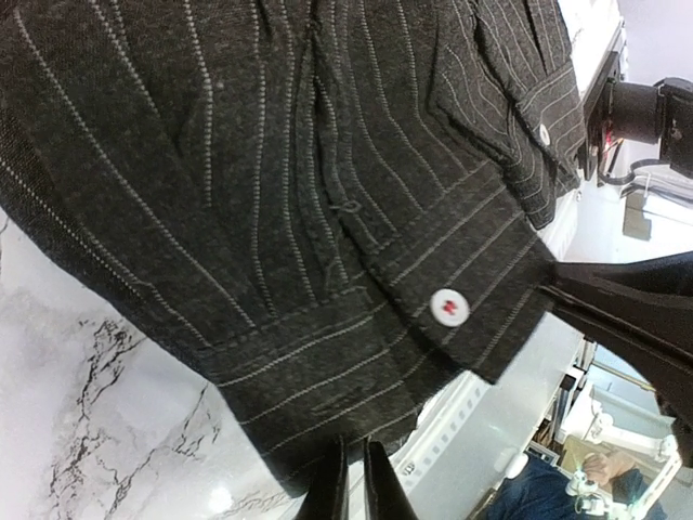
<question>Nearer to camera: the point at (227, 247), or the point at (387, 176)? Format: JSON</question>
<answer>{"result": "point at (227, 247)"}</answer>
<question>Nearer to camera: the point at (538, 77), or the point at (325, 152)? Format: JSON</question>
<answer>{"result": "point at (325, 152)"}</answer>
<question>Nearer to camera: the point at (193, 405), or the point at (70, 342)? Format: JSON</question>
<answer>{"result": "point at (70, 342)"}</answer>
<question>So how far away from us is the point at (285, 501) in this picture in cm? Format: JSON</question>
<answer>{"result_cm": 14.4}</answer>
